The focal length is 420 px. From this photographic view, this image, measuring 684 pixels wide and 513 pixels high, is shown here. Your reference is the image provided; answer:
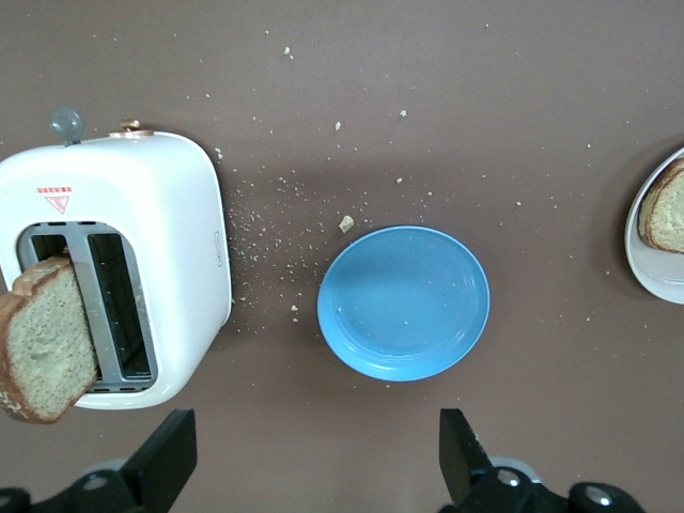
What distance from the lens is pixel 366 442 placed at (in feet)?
1.88

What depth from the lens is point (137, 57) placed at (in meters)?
0.40

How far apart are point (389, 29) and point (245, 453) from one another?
1.830 ft

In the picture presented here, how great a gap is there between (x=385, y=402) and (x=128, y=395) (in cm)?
31.8

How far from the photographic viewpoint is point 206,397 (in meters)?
0.54

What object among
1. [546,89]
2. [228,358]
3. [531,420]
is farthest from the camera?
[531,420]

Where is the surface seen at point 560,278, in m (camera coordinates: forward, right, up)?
(0.489, 0.255, -0.021)

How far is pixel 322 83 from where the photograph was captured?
41.3 cm

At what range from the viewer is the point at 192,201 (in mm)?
364

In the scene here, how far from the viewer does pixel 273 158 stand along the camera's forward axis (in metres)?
0.44

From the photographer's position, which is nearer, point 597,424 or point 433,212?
point 433,212

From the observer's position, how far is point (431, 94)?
0.42 meters

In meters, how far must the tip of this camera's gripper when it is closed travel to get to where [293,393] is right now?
0.40

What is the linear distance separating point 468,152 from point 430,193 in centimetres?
5.9

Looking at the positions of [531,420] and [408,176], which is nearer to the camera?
[408,176]

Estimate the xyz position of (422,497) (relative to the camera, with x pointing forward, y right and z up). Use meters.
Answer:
(0.611, 0.115, -0.352)

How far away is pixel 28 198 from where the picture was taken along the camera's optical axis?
28.8cm

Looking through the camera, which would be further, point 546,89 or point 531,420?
point 531,420

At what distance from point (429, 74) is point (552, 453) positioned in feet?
1.75

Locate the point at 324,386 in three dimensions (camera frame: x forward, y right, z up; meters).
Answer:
(0.540, -0.028, -0.164)

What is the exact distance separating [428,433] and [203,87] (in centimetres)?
51.0

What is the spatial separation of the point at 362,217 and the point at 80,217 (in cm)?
26.8

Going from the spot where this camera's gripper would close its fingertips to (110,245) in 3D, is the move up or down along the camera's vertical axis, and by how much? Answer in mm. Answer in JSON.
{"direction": "up", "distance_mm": 75}

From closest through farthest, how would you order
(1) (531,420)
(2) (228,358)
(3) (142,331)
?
1. (3) (142,331)
2. (2) (228,358)
3. (1) (531,420)

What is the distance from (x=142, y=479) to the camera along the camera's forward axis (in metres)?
0.11

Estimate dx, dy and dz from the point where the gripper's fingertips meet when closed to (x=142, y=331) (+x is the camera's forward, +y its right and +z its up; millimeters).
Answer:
(165, -152, 6)

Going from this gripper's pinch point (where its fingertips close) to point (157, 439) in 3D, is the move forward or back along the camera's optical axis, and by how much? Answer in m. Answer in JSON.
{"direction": "back", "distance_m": 0.039}
